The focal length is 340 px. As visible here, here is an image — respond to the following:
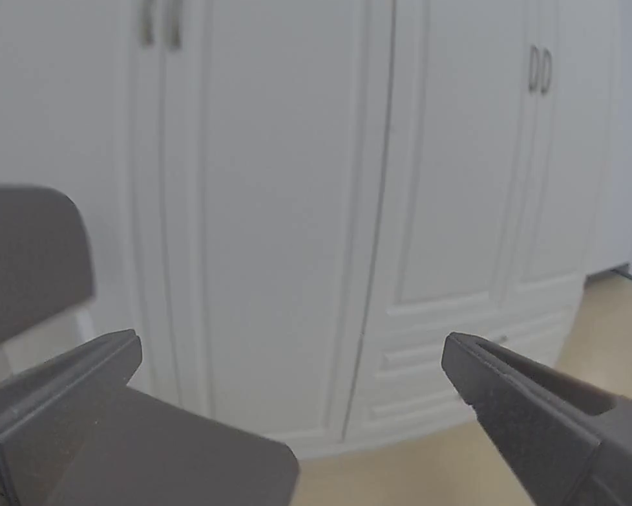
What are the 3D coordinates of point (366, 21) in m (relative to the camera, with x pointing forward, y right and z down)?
(0.491, 0.096, -0.397)

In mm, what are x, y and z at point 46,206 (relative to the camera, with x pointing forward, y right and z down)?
(391, -382, -47)

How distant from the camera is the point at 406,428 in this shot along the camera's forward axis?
0.964 m

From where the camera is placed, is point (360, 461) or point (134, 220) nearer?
point (134, 220)

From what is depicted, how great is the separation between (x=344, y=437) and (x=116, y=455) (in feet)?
2.075

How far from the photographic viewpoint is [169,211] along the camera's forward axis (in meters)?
0.544

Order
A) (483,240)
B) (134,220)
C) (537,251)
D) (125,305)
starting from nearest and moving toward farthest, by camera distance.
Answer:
(134,220)
(125,305)
(483,240)
(537,251)

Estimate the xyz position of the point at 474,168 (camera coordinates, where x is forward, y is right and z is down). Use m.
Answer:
(0.668, 0.342, -0.168)

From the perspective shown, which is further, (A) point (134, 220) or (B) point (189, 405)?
(B) point (189, 405)

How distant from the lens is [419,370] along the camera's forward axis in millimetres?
859

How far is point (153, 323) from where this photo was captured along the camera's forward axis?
2.047ft

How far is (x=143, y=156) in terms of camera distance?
1.618 feet

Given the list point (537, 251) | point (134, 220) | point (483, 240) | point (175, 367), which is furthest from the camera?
point (537, 251)

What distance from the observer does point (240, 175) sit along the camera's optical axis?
1.799 ft

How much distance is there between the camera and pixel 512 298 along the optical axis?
0.860 meters

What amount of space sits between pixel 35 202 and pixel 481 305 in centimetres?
95.0

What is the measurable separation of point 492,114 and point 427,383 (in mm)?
692

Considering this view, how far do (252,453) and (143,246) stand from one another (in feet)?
1.252

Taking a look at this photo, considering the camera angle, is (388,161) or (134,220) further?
(388,161)

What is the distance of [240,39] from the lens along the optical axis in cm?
45.5

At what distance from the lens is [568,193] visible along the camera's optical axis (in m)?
0.785

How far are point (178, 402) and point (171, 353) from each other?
148mm

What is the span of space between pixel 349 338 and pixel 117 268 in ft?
1.630
